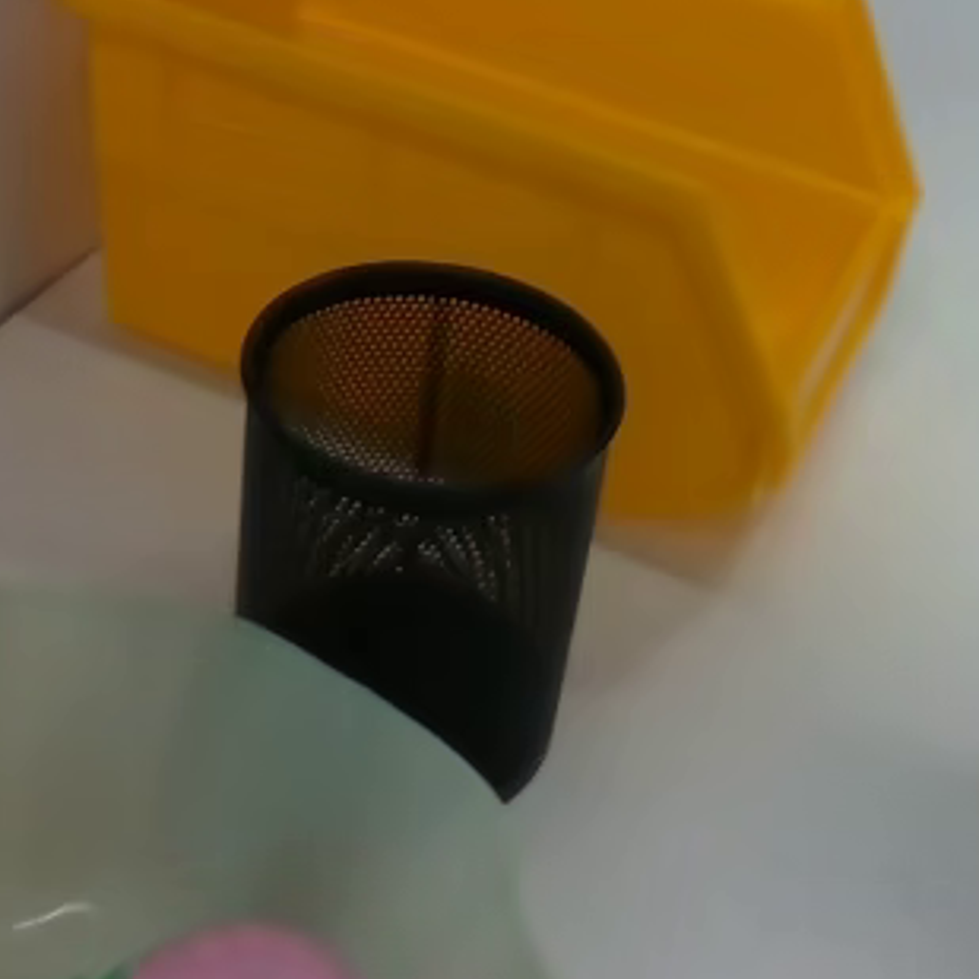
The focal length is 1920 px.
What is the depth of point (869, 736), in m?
0.489
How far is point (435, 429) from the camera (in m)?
0.471
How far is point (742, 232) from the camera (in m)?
0.606
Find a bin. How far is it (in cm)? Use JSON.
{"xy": [505, 118], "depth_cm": 47.6}
